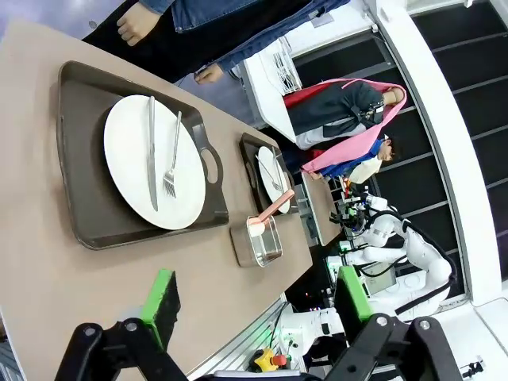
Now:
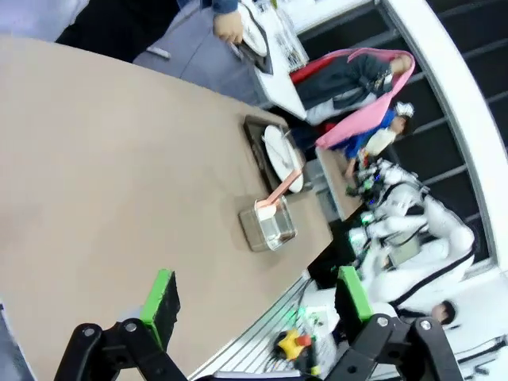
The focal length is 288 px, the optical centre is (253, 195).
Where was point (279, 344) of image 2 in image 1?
[255, 361]
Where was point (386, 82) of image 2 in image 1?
[377, 113]
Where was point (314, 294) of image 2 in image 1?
[291, 316]
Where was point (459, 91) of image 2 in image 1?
[446, 127]
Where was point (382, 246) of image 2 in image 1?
[359, 275]
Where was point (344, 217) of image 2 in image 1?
[323, 243]
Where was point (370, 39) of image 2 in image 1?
[365, 69]
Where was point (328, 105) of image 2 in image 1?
[317, 132]
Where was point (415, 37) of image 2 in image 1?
[408, 70]
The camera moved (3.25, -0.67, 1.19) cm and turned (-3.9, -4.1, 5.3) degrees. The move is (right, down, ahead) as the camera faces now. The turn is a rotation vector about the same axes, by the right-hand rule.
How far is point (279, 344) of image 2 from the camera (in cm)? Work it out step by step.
Same point in image 1: (255, 361)
Lens distortion: too large to triangulate
Estimated depth ≈ 85.9 cm
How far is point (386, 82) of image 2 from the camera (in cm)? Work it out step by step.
Same point in image 1: (377, 113)
Lens distortion: too large to triangulate
Estimated depth ≈ 177.5 cm
